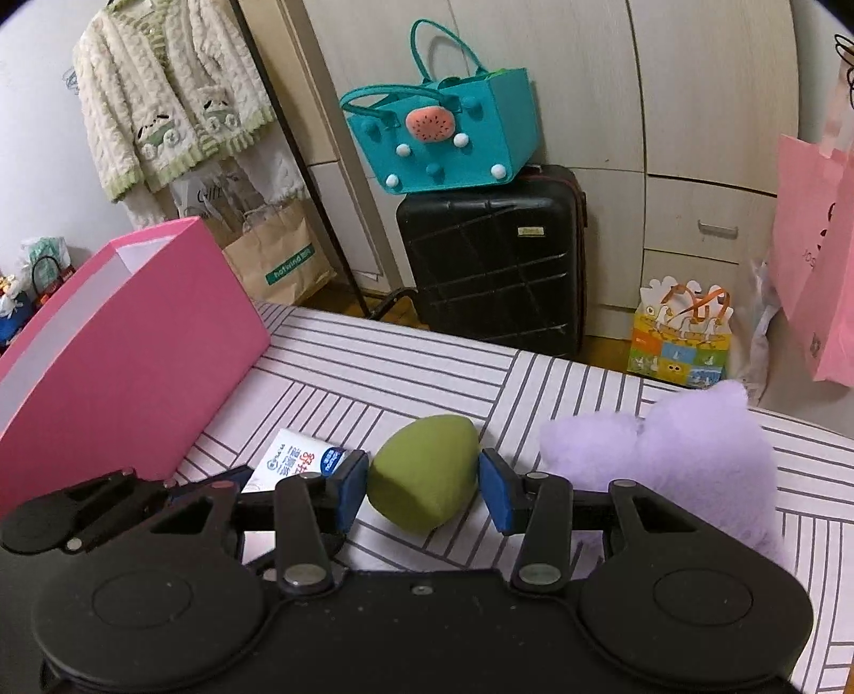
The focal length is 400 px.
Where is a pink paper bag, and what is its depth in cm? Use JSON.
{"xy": [132, 357], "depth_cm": 18.0}
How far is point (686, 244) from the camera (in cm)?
70.8
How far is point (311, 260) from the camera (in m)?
1.219
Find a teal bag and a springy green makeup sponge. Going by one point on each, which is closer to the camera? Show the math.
Teal bag: pixel (449, 133), depth: about 58.9 cm
Springy green makeup sponge: pixel (422, 475), depth: about 13.0 cm
Compare the depths: 13.0 < 58.9
Closer: springy green makeup sponge
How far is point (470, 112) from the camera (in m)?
0.557
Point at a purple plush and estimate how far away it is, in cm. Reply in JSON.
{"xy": [698, 449], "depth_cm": 11.4}
